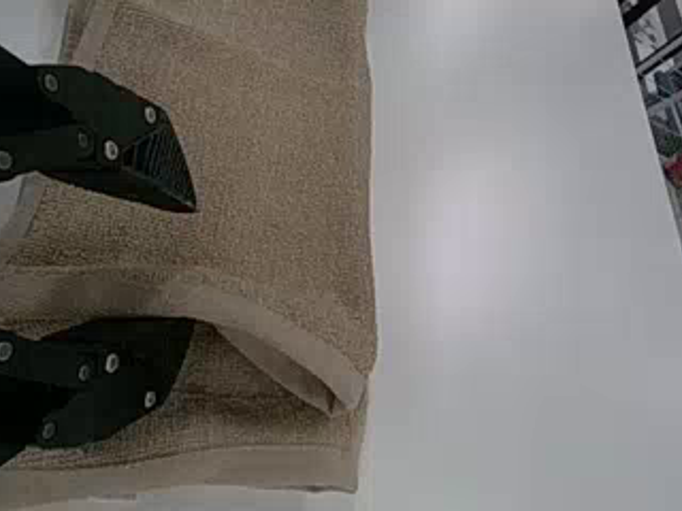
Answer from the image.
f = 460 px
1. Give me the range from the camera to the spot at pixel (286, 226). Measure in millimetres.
The camera is 248 millimetres from the spot at pixel (286, 226).
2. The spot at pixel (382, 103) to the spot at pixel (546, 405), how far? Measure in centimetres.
Approximately 23.8 centimetres.
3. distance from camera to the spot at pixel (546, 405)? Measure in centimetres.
Roughly 29.9 centimetres.
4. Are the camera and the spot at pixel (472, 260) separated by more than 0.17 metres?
Yes.
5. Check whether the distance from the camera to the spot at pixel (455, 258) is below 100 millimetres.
No.
